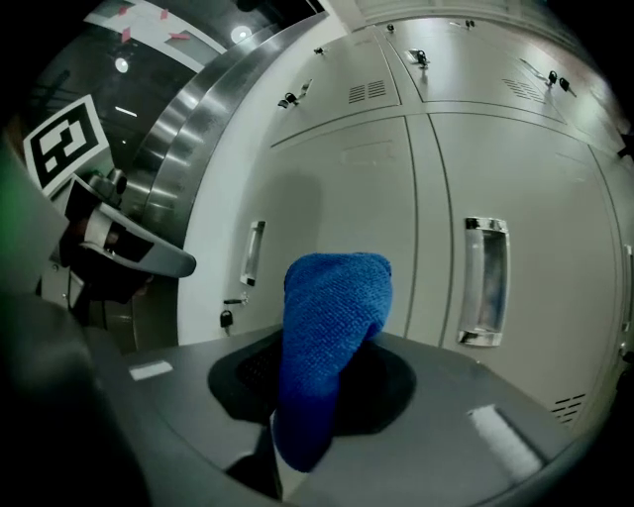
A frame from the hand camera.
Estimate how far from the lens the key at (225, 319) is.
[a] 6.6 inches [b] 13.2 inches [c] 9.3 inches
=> c
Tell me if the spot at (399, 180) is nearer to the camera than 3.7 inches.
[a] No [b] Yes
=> a
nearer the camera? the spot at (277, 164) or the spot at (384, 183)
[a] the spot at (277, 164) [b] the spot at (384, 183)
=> b
